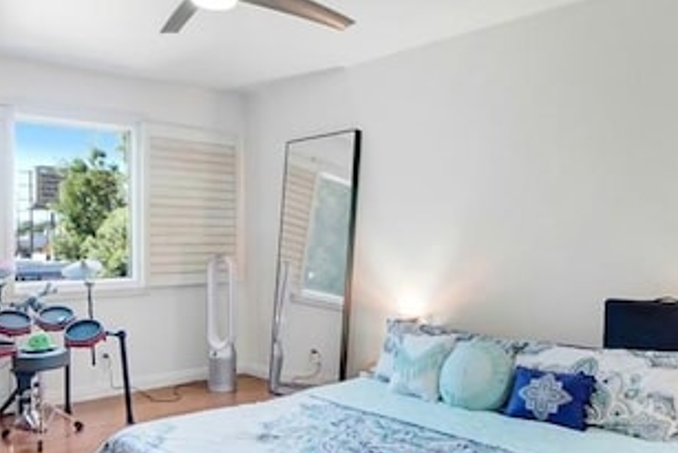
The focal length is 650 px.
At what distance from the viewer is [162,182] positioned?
5511 millimetres

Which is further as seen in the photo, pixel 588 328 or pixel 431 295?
pixel 431 295

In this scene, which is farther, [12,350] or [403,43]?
[403,43]

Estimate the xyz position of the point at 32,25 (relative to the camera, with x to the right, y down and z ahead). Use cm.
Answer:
(-186, -120, 400)

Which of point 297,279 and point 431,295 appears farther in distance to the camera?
point 297,279

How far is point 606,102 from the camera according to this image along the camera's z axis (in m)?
3.75

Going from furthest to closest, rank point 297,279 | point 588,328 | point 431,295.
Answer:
point 297,279 → point 431,295 → point 588,328

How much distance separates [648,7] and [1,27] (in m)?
3.69

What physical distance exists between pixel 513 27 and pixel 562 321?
70.8 inches

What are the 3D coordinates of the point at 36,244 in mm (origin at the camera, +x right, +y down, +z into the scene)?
(-2327, 148, 4920)

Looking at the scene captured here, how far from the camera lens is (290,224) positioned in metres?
5.52

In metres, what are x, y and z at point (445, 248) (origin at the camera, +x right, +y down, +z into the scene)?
(0.71, 0.17, 4.46)

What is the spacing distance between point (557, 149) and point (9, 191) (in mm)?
3711

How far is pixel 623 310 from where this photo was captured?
338 cm

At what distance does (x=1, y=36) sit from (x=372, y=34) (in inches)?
93.1

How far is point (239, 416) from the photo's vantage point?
3.03 metres

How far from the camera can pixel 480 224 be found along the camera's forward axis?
4289 millimetres

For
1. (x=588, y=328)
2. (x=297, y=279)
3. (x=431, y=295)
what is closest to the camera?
(x=588, y=328)

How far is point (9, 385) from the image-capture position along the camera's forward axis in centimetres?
455

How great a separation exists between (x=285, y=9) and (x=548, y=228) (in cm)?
206

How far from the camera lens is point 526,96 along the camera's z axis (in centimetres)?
409

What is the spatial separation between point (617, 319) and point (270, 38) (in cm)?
272

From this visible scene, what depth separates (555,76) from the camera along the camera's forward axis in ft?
13.0
